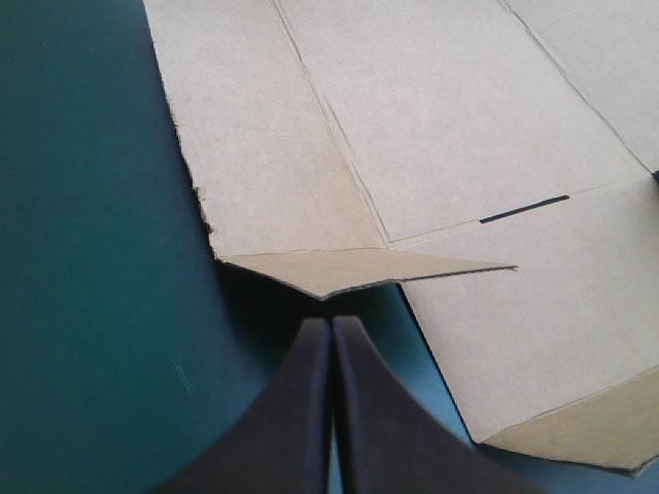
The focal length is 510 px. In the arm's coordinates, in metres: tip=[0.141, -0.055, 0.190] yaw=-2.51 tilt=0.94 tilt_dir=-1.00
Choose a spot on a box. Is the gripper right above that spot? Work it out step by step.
Box: pixel (463, 124)
Going straight down, the gripper lands at: (308, 449)
Offset right in the image ≈ 0.103 m
Offset up in the image ≈ 0.197 m
Image right, in the arm's axes = (cos(yaw), sin(yaw)) = (cos(-2.51), sin(-2.51)) = (-0.807, -0.590)
Image up, in the arm's axes = (-sin(yaw), cos(yaw)) = (0.590, -0.807)
Move = offset right × image right + offset up × image up = 0.103 × (-0.807, -0.590) + 0.197 × (0.590, -0.807) = (0.033, -0.220) m
Goal = tip + move = (0.141, -0.055) + (0.033, -0.220) = (0.174, -0.275) m
Length of the move = √(0.033² + (-0.220)²) = 0.222 m
Lined up (within 0.02 m)? 0.222 ≥ 0.02, so no
